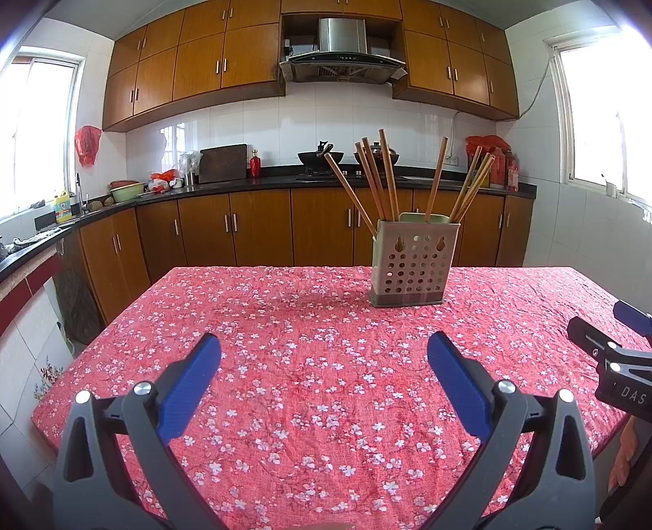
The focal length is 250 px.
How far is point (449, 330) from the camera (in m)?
0.330
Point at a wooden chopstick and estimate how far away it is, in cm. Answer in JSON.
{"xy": [377, 201], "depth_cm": 32.3}
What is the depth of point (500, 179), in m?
1.602
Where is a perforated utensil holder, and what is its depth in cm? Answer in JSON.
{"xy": [413, 251], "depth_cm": 36.2}
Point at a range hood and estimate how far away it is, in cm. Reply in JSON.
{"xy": [342, 58], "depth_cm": 121.1}
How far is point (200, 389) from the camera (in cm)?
8.3
